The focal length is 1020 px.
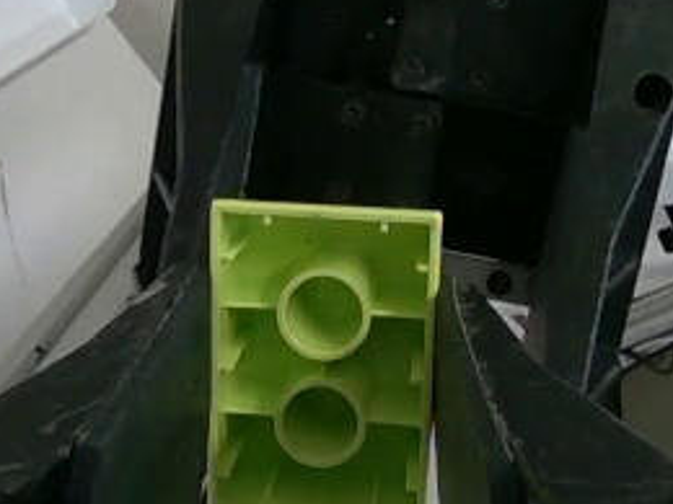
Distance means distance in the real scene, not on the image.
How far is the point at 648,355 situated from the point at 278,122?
2.430 ft

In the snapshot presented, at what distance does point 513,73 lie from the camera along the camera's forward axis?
0.692 ft

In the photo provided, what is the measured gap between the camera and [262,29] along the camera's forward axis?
197 mm

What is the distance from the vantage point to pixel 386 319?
5.54 inches

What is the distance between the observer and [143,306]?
0.417ft

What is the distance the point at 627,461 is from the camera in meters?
0.080

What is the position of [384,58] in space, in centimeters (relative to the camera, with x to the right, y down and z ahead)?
(1.0, -4.2, 21.7)

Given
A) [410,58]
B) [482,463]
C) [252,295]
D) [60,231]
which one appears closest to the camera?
[482,463]

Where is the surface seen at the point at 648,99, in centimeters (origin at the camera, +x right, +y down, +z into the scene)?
(6.0, -3.0, 19.4)

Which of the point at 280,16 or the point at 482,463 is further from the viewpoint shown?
the point at 280,16

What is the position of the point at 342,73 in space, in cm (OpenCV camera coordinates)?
(0.2, -3.9, 21.9)

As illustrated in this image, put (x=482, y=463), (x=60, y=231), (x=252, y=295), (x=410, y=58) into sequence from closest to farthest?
(x=482, y=463) < (x=252, y=295) < (x=410, y=58) < (x=60, y=231)

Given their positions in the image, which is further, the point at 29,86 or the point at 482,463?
the point at 29,86

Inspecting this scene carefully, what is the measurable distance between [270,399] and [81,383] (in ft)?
0.149

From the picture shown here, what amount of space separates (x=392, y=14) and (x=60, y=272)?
0.472 m

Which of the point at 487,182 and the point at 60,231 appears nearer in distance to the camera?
the point at 487,182

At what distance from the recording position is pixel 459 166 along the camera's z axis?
0.221m

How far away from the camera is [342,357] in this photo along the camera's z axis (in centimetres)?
14.2

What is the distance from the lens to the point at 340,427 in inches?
5.57

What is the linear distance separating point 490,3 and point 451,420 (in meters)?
0.126

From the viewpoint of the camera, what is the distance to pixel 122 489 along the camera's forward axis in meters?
0.091

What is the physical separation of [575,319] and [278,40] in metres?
0.089

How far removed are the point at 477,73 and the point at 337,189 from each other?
39 mm
